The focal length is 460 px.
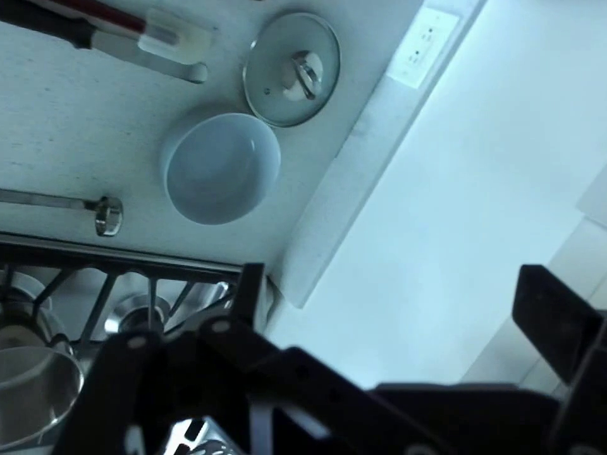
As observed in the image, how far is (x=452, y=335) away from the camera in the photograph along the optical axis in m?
0.674

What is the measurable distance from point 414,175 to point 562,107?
22.7cm

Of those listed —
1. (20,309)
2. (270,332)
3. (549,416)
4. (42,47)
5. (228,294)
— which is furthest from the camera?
(270,332)

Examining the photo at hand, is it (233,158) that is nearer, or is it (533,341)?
(533,341)

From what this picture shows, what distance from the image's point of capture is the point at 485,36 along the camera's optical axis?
70.5cm

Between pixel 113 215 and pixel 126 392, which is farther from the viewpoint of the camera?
pixel 113 215

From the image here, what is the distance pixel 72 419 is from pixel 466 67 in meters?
0.756

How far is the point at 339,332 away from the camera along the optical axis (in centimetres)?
81.8

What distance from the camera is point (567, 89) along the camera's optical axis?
613mm

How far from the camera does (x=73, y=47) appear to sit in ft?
1.739

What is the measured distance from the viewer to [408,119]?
768 mm

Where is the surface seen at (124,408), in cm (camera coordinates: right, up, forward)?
(-3.4, -3.4, 8.7)

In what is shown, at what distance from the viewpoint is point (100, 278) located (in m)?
0.702

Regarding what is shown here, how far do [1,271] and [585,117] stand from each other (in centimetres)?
79.1

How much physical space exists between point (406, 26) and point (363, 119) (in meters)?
0.167

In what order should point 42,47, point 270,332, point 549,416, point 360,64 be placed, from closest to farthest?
1. point 549,416
2. point 42,47
3. point 360,64
4. point 270,332

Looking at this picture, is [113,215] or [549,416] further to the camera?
[113,215]

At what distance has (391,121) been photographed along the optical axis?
789 millimetres

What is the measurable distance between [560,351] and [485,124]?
0.615m

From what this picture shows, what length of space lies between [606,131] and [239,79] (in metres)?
0.483

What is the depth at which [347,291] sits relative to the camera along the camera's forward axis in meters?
0.818

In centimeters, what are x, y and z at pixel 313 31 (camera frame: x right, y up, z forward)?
(1.4, 28.7, 67.9)

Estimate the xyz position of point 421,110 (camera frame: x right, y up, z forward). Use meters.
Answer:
(0.193, 0.192, 0.765)
